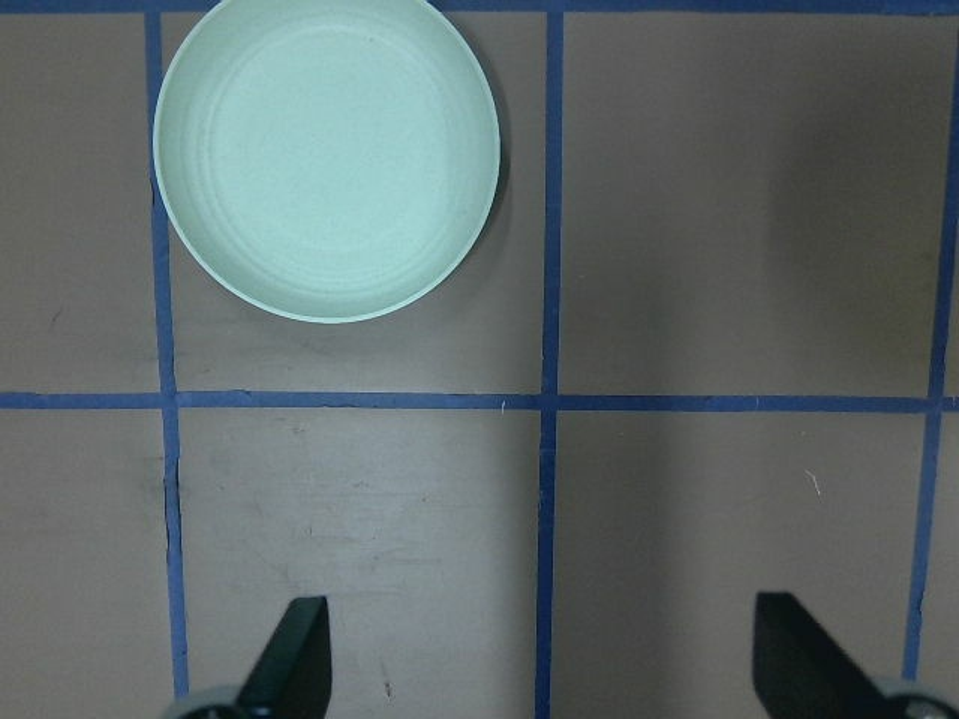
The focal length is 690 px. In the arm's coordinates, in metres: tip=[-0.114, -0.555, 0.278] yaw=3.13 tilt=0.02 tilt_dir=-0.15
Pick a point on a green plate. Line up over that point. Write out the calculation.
Green plate: pixel (327, 131)
Going straight down, the gripper lands at: (513, 406)
Error right in the picture ~ -0.113 m
Error up in the picture ~ 0.171 m
Picture right, in the arm's axes = (cos(yaw), sin(yaw)) = (cos(3.13), sin(3.13)) = (-1.000, 0.012)
Picture up, in the arm's axes = (-sin(yaw), cos(yaw)) = (-0.012, -1.000)
Move = error right * picture right + error up * picture up = -0.113 * (-1.000, 0.012) + 0.171 * (-0.012, -1.000) = (0.111, -0.172) m
New position = tip + move = (-0.114, -0.555) + (0.111, -0.172) = (-0.003, -0.727) m
Distance to move = sqrt(0.111**2 + (-0.172)**2) = 0.205 m
Lined up already (within 0.02 m)? 0.205 >= 0.02, so no
